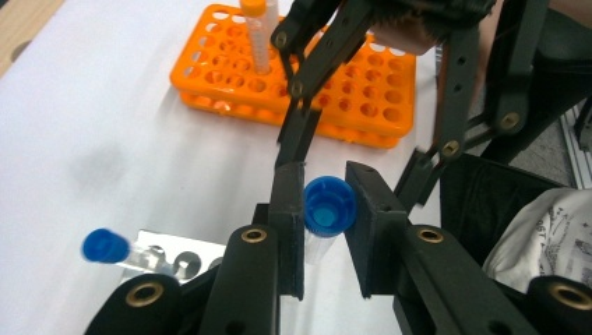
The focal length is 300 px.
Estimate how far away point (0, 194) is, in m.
0.284
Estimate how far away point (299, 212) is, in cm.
7.8
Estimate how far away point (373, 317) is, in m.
0.258
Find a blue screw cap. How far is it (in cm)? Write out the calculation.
Pixel: (330, 196)
Edges: (330, 176), (330, 236)
Span in the image = 236 - 176 = 60 px
Actual span: about 1.8 cm
Distance = focal length * actual span / span in the image = 300 * 1.8 / 60 = 9.0 cm
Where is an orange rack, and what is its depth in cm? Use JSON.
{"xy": [365, 98], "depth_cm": 29.9}
